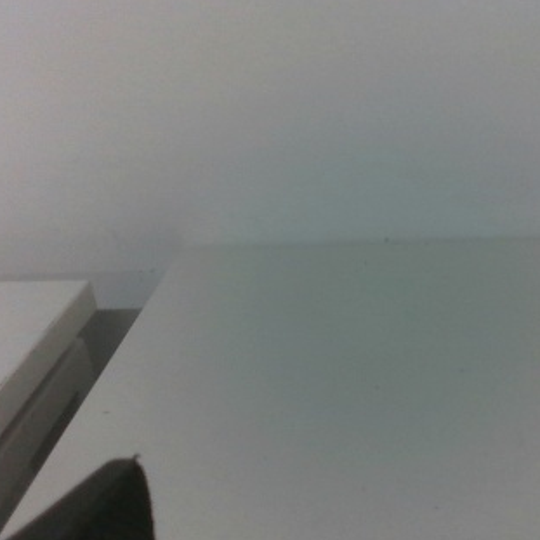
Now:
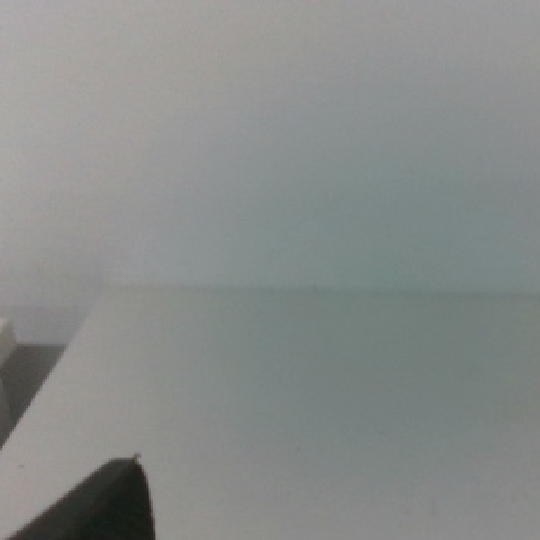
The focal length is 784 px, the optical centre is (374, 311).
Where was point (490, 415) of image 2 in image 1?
out of view
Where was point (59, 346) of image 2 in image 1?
[137, 308]
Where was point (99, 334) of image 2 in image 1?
[175, 291]
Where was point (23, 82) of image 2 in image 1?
[89, 44]
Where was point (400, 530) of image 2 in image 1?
[482, 466]
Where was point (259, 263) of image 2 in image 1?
[329, 215]
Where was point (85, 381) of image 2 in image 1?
[163, 334]
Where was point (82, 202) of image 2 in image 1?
[153, 162]
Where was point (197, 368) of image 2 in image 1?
[271, 319]
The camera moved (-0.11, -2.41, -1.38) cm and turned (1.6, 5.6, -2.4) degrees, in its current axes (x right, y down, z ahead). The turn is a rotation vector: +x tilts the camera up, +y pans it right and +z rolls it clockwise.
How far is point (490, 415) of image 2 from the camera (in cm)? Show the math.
Same point in image 1: out of view, so can't triangulate
Estimated depth ≈ 51.0 cm
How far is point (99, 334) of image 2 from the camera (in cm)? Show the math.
Same point in image 1: (175, 291)
Lens distortion: small
With the camera's turn undone = (175, 291) rotated by (-1.6, -5.6, 2.4) degrees = (92, 302)
Parallax in y = 302 - 334 = -32 px
Pixels from centre = 302 - 311 = -9 px
Depth = (focal length × move down - pixels from centre × move ahead) / parallax = (784 × (-2.41) - (-9) × (-1.38)) / (-32) = (-1889.44 - 12.42) / (-32) = -1901.86 / (-32) = 59.4 cm
